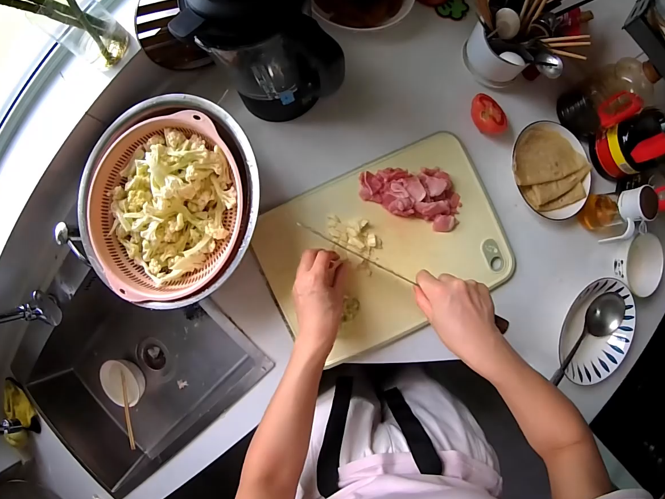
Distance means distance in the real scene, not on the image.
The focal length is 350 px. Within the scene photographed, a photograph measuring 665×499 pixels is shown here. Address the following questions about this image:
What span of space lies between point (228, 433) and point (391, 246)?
454 mm

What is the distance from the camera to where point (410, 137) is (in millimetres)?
553

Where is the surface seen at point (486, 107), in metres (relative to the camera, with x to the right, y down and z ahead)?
(0.256, -0.231, 0.508)

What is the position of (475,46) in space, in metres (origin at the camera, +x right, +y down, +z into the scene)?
(0.245, -0.342, 0.486)

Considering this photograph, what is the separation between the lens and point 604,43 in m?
0.39

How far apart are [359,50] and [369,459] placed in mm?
656

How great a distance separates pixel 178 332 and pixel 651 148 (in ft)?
3.53

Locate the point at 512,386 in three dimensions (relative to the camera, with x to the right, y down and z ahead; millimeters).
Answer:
(209, 165, 350)

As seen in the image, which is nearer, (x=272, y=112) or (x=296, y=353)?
(x=296, y=353)

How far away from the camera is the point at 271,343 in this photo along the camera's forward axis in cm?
59.5

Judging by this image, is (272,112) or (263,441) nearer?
(263,441)

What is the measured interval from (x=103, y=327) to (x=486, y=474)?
94.2 centimetres

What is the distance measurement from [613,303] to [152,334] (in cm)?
104.3

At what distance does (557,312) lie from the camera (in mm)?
572

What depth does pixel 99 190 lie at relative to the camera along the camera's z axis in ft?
1.56

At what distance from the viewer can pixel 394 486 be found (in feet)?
1.11

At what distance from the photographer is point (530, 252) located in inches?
22.17

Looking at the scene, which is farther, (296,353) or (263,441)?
(296,353)

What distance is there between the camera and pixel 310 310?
46.7 centimetres

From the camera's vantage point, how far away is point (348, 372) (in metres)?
0.67

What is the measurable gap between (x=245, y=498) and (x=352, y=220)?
0.43m
